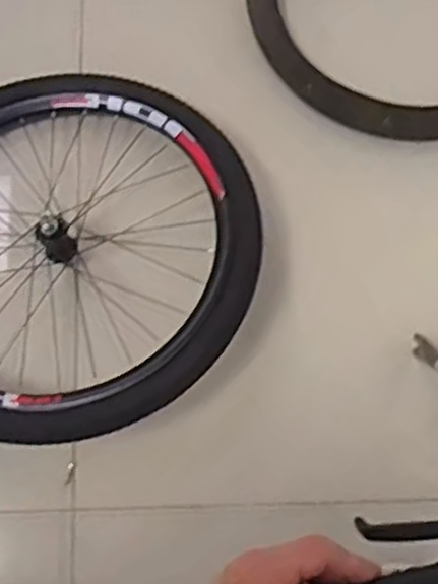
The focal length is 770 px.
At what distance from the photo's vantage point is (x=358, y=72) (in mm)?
1138

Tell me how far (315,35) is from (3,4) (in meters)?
0.51

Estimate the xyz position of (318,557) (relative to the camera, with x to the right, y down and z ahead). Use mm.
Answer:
(59, 157, 460)

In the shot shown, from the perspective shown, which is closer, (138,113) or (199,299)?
(199,299)

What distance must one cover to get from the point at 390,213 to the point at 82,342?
1.457 feet

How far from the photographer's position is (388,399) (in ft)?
3.42

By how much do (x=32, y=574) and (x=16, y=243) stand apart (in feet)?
1.43

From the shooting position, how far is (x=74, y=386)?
3.077ft

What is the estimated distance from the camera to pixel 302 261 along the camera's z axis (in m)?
1.02

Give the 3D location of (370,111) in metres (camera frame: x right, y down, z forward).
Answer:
(0.219, -0.262, 1.116)

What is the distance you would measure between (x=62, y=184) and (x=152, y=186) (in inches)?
4.99

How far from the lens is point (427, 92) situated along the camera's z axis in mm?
1132

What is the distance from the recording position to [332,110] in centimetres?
112.0

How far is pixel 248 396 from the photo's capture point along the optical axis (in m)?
1.04

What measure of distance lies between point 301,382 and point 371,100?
1.393ft

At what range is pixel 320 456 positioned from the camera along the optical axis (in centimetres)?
104.3

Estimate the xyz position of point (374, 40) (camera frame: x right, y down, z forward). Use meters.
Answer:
(0.233, -0.378, 1.156)

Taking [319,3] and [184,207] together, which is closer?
[184,207]

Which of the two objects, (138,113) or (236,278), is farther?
(138,113)

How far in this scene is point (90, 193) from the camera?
1.07m

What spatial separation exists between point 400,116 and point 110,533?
0.71 meters
